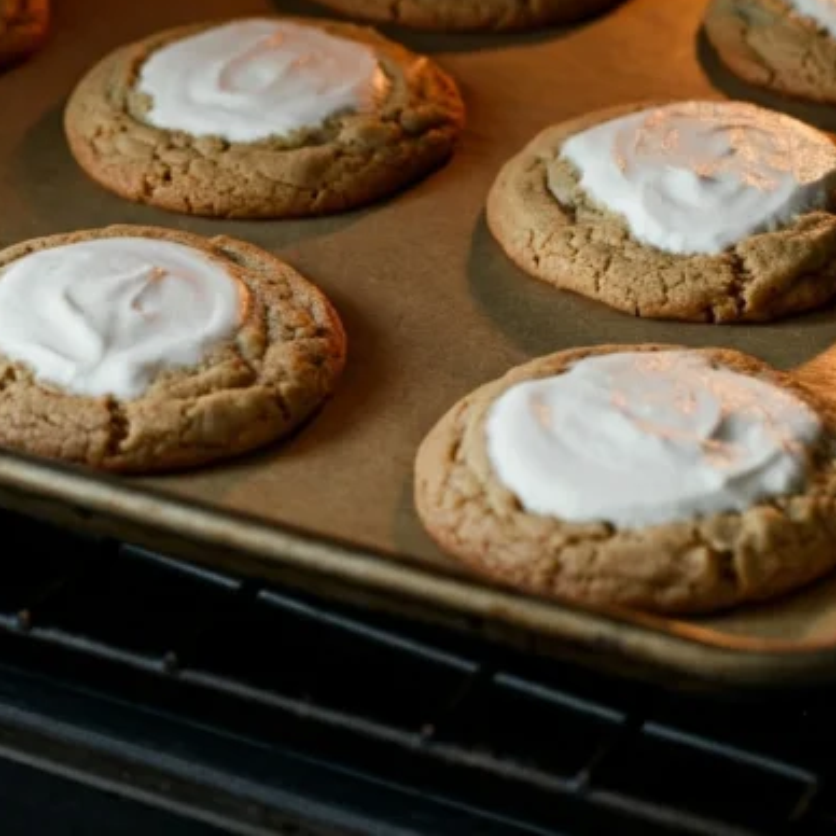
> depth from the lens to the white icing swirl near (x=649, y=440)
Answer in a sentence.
Measured from the camera, the white icing swirl near (x=649, y=440) is 68.2 cm away.
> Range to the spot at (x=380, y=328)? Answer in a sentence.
By my estimate, the spot at (x=380, y=328) is 76.6 cm from the camera.
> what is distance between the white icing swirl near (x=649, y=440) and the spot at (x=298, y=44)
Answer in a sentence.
From the white icing swirl near (x=649, y=440) to the spot at (x=298, y=44) it is 20.0 cm.
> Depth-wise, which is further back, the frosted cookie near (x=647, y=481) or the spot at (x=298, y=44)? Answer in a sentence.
Of the frosted cookie near (x=647, y=481) and the spot at (x=298, y=44), the more remote from the camera is the spot at (x=298, y=44).
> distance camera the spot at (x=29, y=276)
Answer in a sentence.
From where the picture was taken, the spot at (x=29, y=276) is about 74.8 cm away.
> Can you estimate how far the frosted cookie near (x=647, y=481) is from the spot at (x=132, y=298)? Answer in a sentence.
The distance separating the spot at (x=132, y=298) and the frosted cookie near (x=647, y=481) is roughly 12.4 cm.
